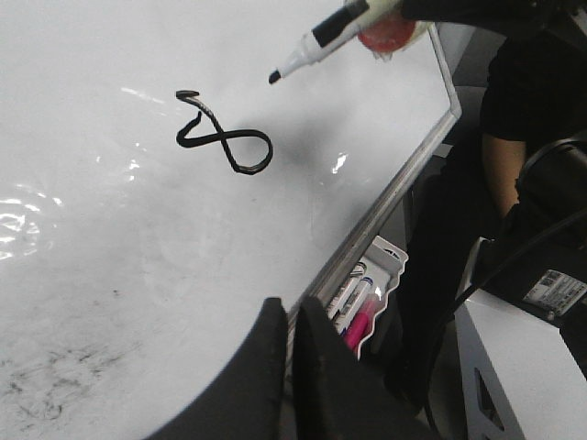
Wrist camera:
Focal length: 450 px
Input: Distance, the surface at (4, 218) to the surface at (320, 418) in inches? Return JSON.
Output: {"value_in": 5.7}
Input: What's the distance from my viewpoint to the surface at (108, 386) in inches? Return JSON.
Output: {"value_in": 7.1}
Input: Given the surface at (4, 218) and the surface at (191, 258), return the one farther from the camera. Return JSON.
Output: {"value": "surface at (191, 258)"}
